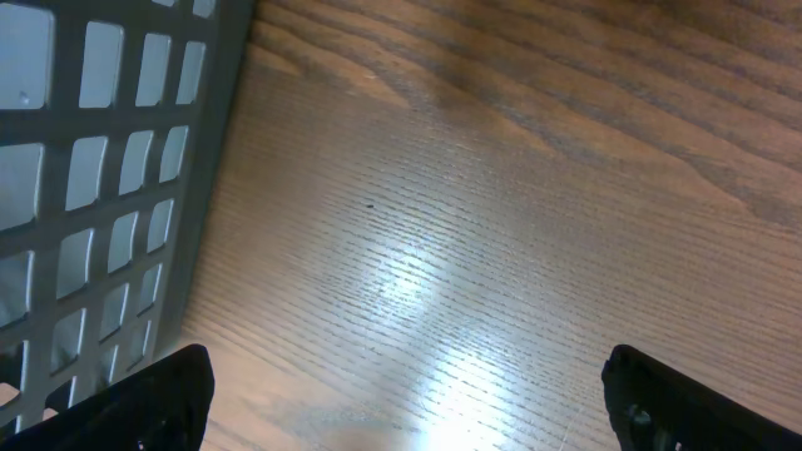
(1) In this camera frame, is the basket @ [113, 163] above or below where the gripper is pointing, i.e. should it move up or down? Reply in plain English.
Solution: Direction: up.
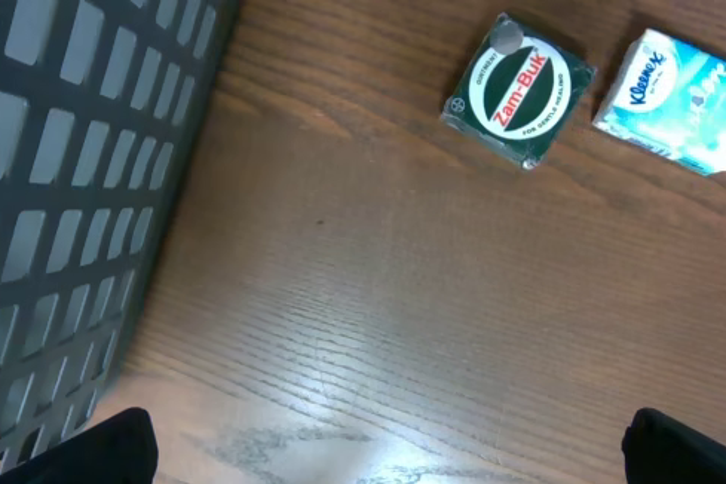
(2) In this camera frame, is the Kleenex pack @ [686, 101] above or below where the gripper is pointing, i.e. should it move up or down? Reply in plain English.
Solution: Direction: up.
